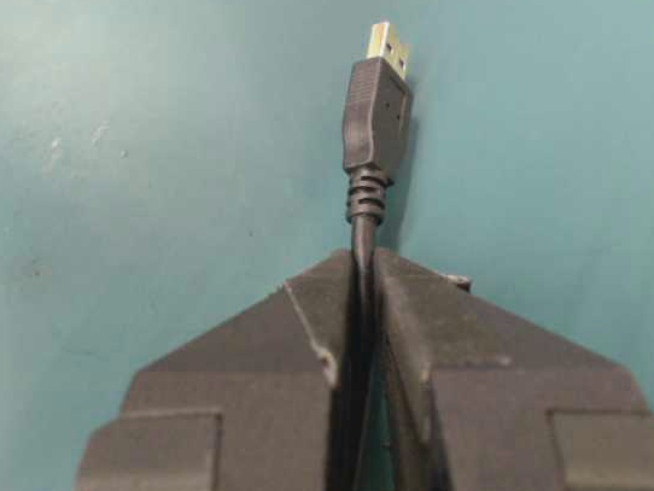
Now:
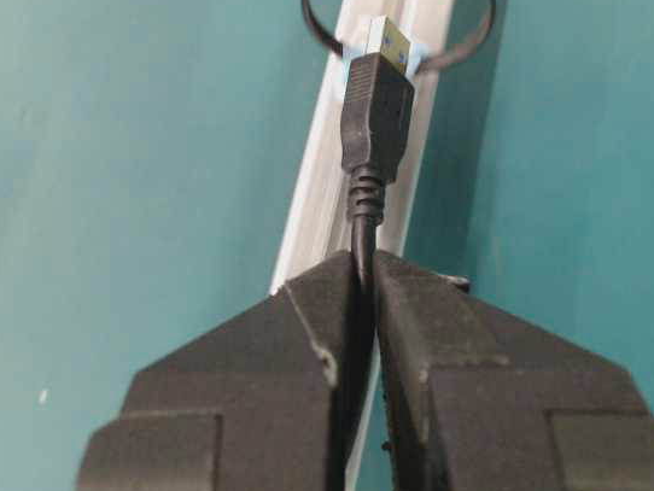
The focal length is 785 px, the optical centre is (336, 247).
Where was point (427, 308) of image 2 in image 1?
on the gripper
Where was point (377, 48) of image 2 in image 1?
moved
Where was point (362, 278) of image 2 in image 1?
moved
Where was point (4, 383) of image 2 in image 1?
out of view
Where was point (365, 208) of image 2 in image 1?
moved
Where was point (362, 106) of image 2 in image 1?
moved
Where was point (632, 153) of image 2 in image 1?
out of view
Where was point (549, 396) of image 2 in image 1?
on the gripper
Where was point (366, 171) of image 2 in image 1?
moved
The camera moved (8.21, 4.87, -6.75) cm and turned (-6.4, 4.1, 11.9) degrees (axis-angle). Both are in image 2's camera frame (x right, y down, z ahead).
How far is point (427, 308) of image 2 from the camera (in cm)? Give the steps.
In image 1: it moves with the camera, so can't triangulate
Estimated depth ~ 10.7 cm
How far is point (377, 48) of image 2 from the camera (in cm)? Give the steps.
In image 1: it moved, so can't triangulate
Estimated depth ~ 16.7 cm
